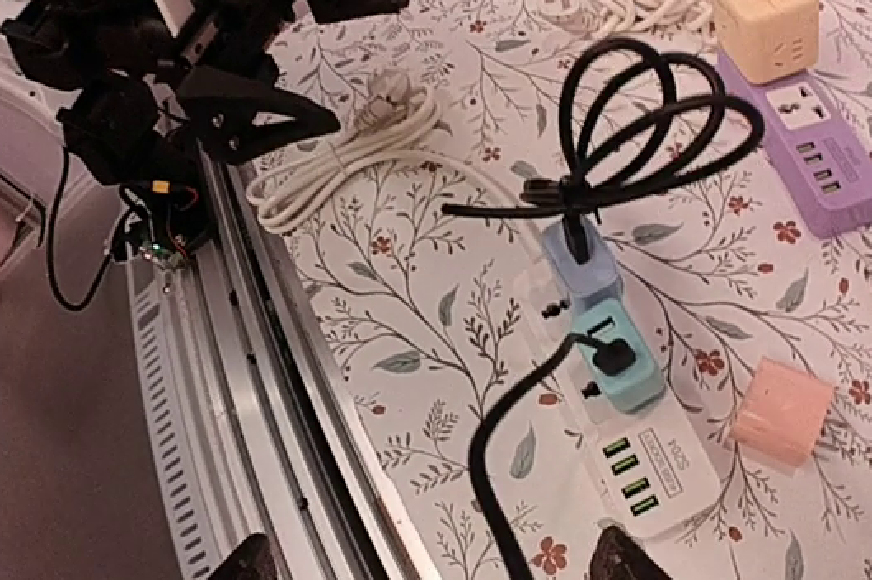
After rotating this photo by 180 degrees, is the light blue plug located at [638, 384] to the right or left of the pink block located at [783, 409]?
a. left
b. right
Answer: b. right
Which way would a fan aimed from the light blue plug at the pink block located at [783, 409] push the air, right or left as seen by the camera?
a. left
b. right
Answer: b. right
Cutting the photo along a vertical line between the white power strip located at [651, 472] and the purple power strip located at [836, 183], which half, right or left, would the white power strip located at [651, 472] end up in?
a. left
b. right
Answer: a. left
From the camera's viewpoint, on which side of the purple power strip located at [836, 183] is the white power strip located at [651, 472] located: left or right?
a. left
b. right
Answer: a. left
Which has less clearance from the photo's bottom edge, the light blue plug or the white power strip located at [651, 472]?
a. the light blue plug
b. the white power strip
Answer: b. the white power strip
